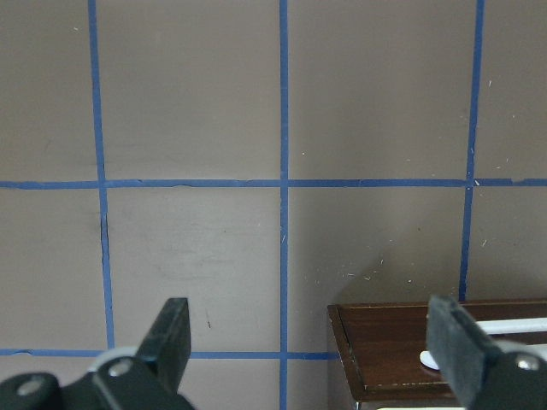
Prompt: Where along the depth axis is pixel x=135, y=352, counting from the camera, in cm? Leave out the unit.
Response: 10.9

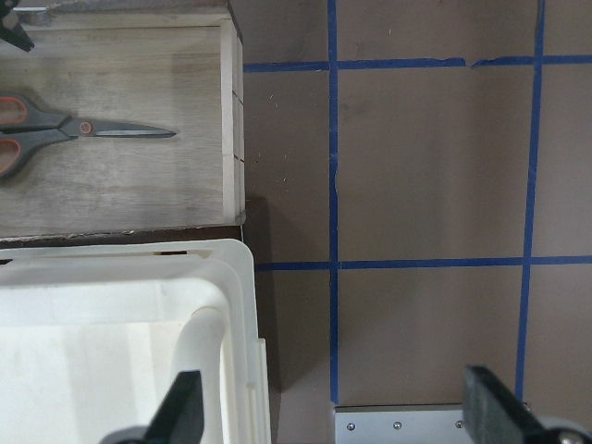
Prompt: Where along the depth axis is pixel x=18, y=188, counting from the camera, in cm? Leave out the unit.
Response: 40.0

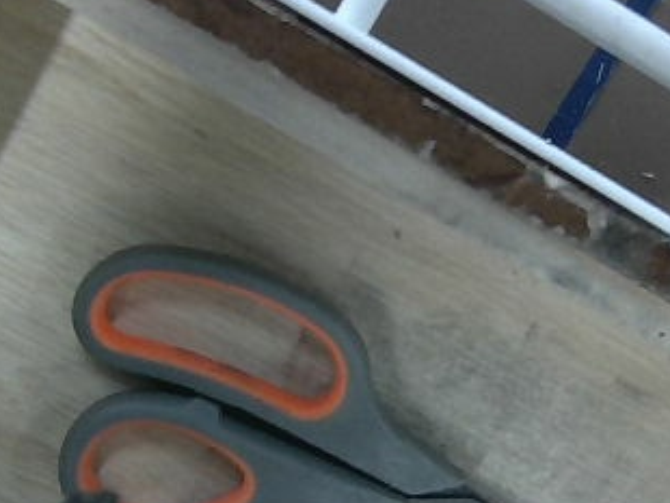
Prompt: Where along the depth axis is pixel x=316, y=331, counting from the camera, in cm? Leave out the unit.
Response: 24.1

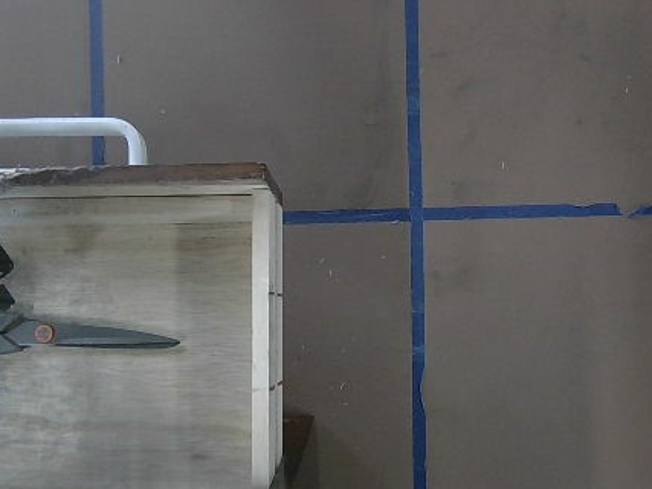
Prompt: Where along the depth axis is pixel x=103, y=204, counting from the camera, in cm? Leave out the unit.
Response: 40.5

